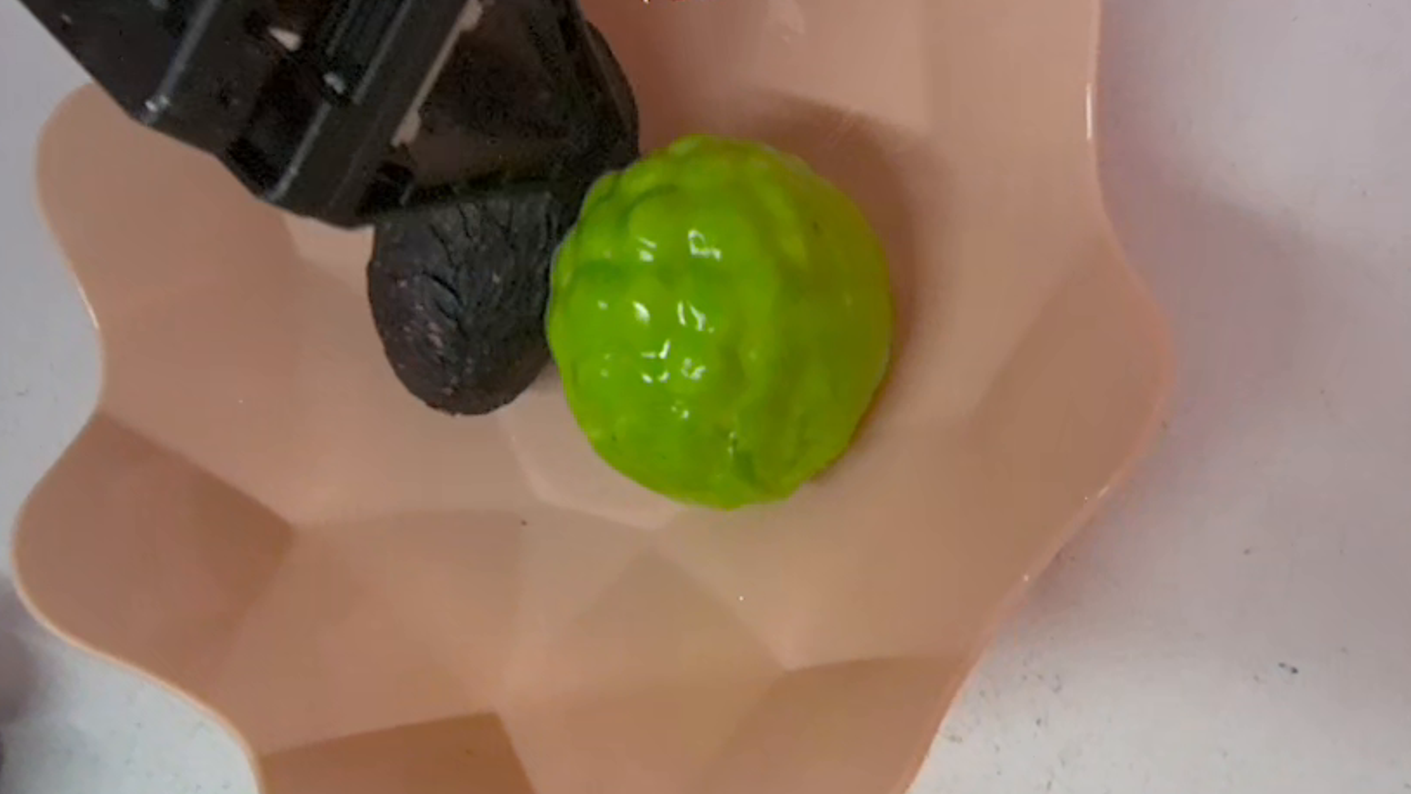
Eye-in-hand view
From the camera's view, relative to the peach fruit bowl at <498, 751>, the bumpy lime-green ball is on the right.
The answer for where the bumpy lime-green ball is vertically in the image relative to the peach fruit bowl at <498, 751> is up.
